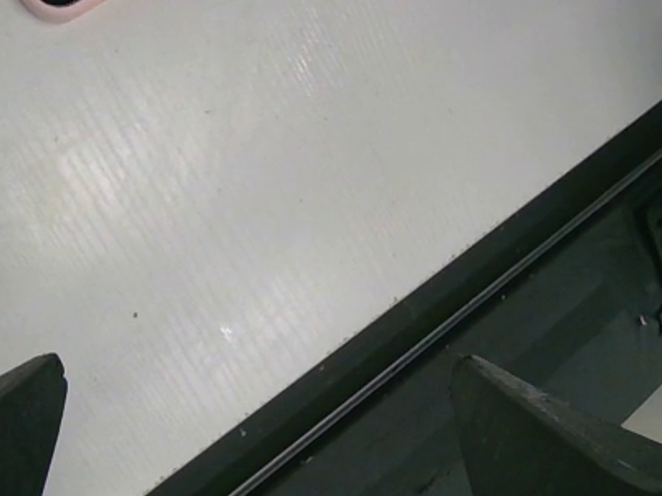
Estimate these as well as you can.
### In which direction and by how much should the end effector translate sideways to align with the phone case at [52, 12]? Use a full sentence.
Lining my fingers up with the phone case at [52, 12] takes a sideways move of 83 mm left.

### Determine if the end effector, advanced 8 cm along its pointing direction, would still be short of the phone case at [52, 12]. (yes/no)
Yes

